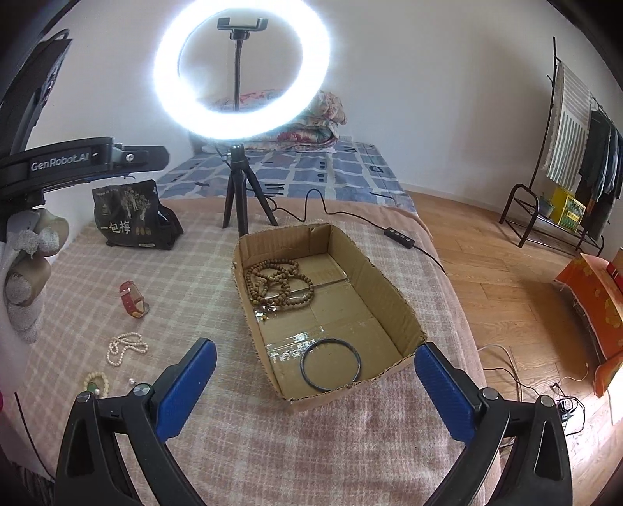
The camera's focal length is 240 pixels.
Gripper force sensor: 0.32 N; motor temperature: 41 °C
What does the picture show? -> A robot's gripper is over a checked cloth holding an open cardboard box, some jewellery and a lit ring light on a tripod, with a clothes rack on the wooden floor behind.
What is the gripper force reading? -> 0.32 N
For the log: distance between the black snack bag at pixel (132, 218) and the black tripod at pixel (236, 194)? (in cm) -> They're about 25.4 cm apart.
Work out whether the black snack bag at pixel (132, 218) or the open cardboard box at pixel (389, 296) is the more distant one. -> The black snack bag lies farther out.
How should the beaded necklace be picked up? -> Grip it gently and lift slowly so the strand doesn't snag or break.
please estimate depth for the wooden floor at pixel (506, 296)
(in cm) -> 84.2 cm.
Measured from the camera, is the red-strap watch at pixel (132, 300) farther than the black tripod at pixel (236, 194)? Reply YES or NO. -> NO.
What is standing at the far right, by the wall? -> A black clothes rack
